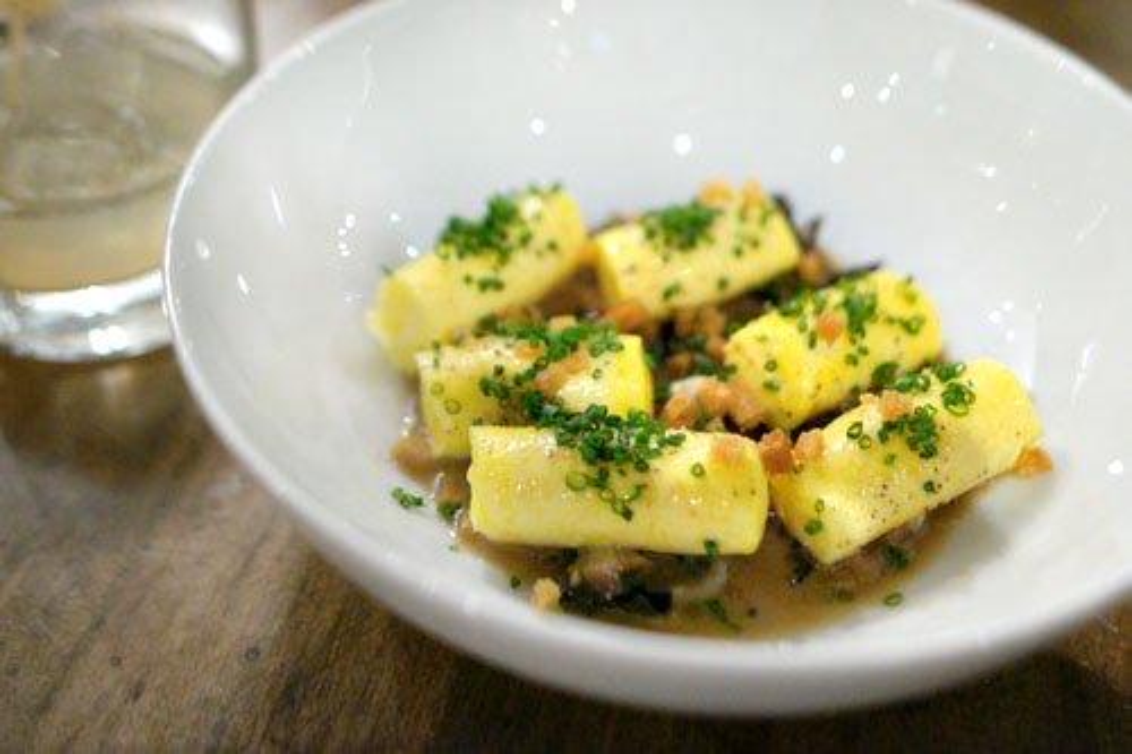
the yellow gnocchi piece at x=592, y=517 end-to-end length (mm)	49
